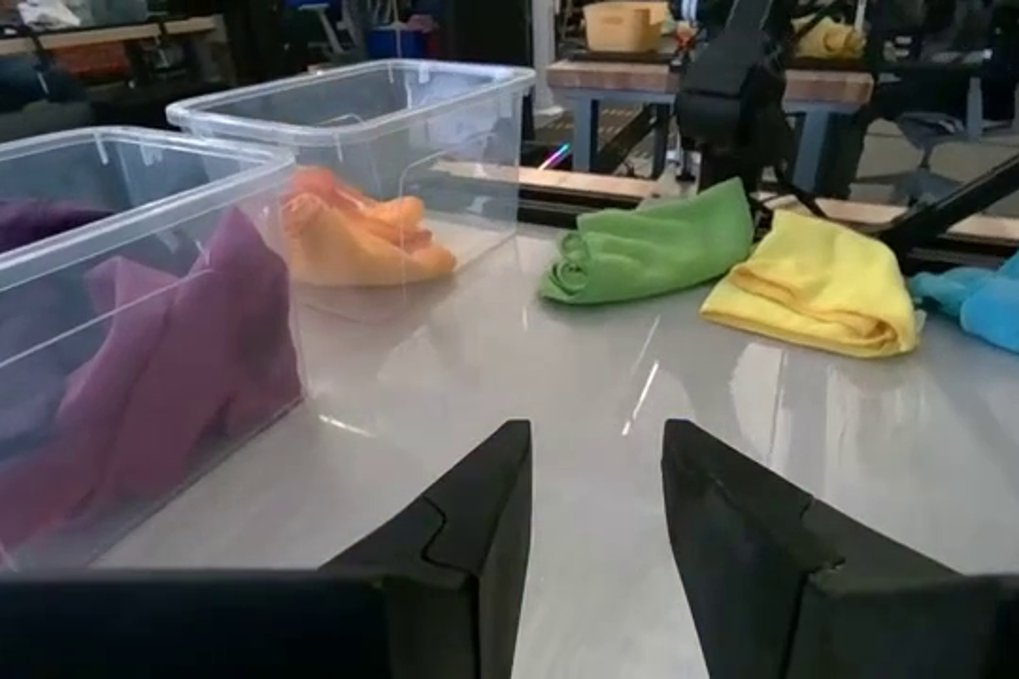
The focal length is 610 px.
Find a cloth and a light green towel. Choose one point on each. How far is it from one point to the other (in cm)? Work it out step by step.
Cloth: pixel (814, 293), depth ~ 46.0 cm
Light green towel: pixel (650, 251), depth ~ 50.3 cm
Offset across the image ~ 12.3 cm
Depth offset = 50.3 - 46.0 = 4.3 cm
Distance = sqrt(offset across the image**2 + depth offset**2) = sqrt(12.3**2 + 4.3**2) = 13.0 cm
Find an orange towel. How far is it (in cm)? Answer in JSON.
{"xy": [340, 255], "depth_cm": 45.4}
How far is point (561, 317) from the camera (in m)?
0.478
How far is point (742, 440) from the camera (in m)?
0.356
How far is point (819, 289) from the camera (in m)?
0.461
